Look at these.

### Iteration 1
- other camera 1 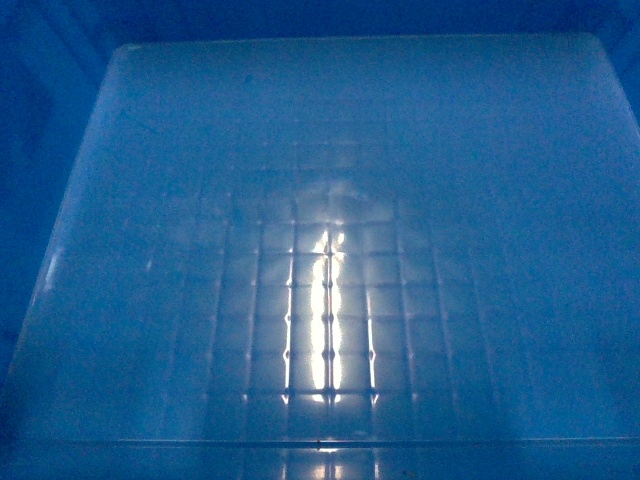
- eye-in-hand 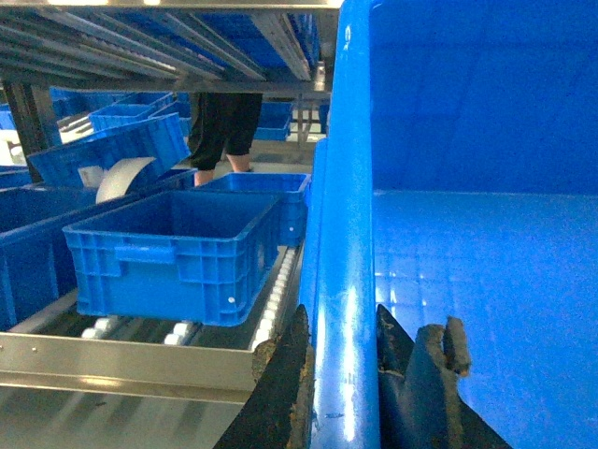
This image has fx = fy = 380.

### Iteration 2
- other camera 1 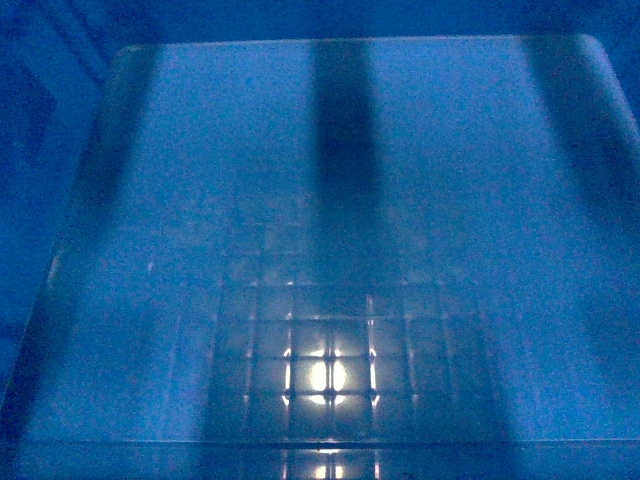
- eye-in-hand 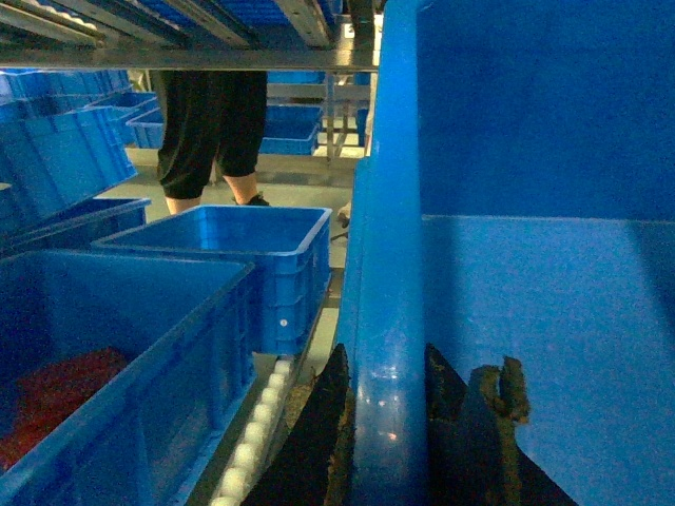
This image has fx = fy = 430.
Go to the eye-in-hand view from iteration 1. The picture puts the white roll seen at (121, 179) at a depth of 971 mm.
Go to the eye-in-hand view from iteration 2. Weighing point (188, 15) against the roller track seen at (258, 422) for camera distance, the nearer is the roller track seen at (258, 422).
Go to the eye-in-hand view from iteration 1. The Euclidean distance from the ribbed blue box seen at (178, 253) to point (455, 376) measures 590 mm.
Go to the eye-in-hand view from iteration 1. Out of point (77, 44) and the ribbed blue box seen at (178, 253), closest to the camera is the ribbed blue box seen at (178, 253).
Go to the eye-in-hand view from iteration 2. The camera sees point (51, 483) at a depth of 226 mm.
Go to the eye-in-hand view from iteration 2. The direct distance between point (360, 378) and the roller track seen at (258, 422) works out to 481 mm.
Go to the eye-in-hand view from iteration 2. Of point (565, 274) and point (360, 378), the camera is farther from point (565, 274).
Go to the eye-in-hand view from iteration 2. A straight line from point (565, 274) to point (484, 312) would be 64 mm long.
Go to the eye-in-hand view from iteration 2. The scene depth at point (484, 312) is 268 mm.
